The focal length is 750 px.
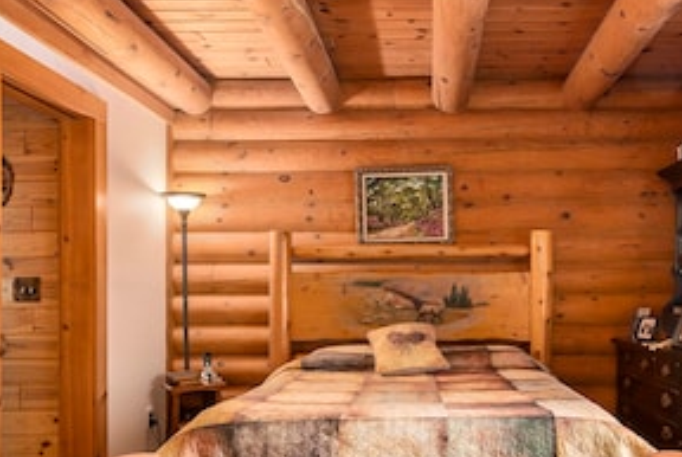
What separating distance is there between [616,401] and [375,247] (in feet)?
5.89

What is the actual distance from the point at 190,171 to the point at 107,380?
1.54 meters

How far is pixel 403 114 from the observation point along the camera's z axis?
4853mm

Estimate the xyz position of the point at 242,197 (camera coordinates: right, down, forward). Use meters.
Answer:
(-0.61, -0.18, 4.95)

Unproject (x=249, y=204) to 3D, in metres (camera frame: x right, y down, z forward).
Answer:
(-0.57, -0.14, 4.95)

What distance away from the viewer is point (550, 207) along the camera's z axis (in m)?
4.68

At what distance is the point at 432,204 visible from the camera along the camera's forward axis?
15.6 ft

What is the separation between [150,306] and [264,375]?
81 centimetres

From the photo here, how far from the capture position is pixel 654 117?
15.2 ft

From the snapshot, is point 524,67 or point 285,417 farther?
point 524,67

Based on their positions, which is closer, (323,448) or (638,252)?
(323,448)

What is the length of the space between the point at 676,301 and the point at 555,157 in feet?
3.84

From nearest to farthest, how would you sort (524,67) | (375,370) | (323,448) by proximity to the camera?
(323,448)
(375,370)
(524,67)

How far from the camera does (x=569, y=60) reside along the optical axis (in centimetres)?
437

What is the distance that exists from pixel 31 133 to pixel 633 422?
367 centimetres

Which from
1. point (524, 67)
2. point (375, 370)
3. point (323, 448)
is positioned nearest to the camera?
point (323, 448)

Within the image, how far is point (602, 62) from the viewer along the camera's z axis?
379cm

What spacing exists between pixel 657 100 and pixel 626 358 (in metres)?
1.65

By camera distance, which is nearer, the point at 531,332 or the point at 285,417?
the point at 285,417

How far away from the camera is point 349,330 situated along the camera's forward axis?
176 inches

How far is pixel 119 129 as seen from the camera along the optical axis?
4.37m

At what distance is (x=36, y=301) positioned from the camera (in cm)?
414

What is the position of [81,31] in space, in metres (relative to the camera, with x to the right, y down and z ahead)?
(-1.15, -0.87, 3.62)
